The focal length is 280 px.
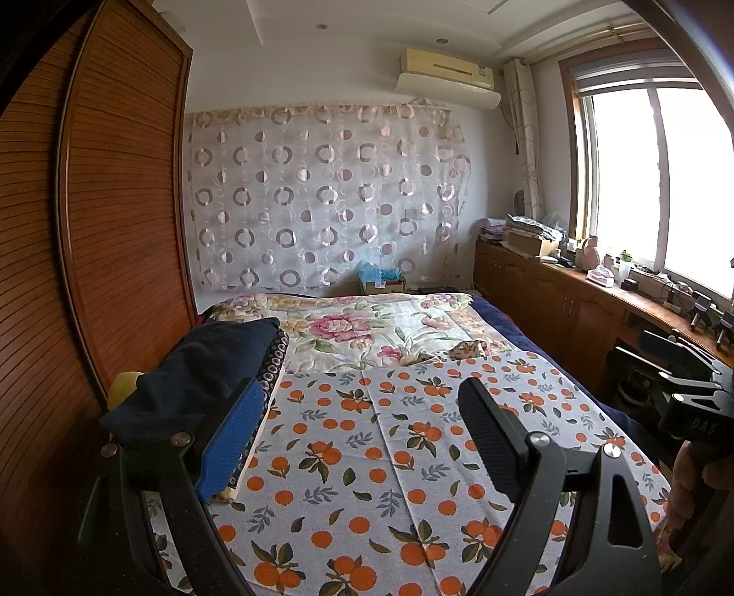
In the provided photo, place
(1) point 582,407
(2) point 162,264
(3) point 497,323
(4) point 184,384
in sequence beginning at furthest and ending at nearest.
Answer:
1. (3) point 497,323
2. (2) point 162,264
3. (1) point 582,407
4. (4) point 184,384

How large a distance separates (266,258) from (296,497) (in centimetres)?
195.1

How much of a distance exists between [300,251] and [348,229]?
0.384 m

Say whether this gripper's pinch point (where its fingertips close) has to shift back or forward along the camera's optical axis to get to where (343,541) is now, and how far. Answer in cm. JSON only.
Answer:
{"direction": "forward", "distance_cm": 7.5}

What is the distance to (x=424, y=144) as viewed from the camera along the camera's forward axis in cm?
185.5

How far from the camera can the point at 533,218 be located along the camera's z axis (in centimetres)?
178.7

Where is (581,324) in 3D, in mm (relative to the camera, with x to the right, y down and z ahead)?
(1198, 78, 1198)

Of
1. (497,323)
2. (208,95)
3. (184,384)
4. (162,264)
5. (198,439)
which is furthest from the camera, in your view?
(208,95)

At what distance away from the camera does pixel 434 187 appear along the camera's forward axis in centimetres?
198.2

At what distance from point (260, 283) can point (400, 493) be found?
6.598 feet

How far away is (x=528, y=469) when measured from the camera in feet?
0.200

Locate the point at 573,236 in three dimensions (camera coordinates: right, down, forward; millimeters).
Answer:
(1490, -517, 1536)

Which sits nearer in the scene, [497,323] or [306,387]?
[306,387]

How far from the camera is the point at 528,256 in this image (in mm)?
1618

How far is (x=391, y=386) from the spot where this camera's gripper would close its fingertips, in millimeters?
331

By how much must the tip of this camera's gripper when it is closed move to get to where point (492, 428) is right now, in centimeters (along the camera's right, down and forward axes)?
(4.4, 0.4, -5.0)

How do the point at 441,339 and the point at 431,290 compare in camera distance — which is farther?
the point at 431,290

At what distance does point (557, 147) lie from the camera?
4.834 feet

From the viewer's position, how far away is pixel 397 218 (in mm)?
2056

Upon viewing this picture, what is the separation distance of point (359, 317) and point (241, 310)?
566 mm

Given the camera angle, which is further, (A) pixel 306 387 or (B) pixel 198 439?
(A) pixel 306 387

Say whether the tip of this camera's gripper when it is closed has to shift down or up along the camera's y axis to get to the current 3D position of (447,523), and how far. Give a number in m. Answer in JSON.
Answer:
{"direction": "down", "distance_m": 0.182}

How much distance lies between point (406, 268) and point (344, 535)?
82.20 inches

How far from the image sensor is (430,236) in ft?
6.956

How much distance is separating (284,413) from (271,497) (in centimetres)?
14.1

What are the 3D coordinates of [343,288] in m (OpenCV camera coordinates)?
(-0.132, -0.165, 2.185)

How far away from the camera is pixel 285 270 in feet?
6.770
